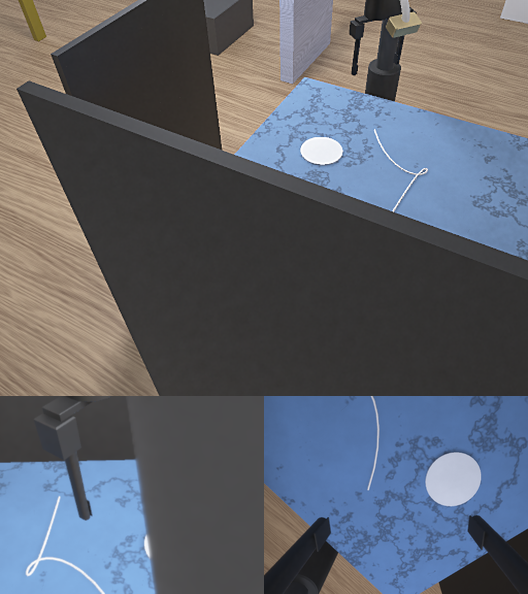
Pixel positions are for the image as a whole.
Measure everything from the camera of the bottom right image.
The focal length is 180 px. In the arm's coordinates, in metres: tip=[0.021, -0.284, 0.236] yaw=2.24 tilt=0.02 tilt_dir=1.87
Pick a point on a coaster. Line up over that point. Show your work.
Coaster: pixel (453, 479)
Spot straight below the gripper: (396, 468)
Error right in the picture ≈ 0.101 m
Error up in the picture ≈ -0.020 m
Picture right, in the arm's axes = (cos(yaw), sin(yaw)) = (cos(2.24), sin(2.24)) = (-0.620, 0.784)
Picture up, in the arm's axes = (-sin(yaw), cos(yaw)) = (-0.784, -0.620)
Move = error right × picture right + error up × picture up = 0.101 × (-0.620, 0.784) + (-0.020) × (-0.784, -0.620) = (-0.047, 0.092) m
Goal = tip + move = (0.021, -0.284) + (-0.047, 0.092) = (-0.026, -0.192) m
Distance to move = √((-0.047)² + 0.092²) = 0.103 m
Already lined up (within 0.02 m)? 0.103 ≥ 0.02, so no
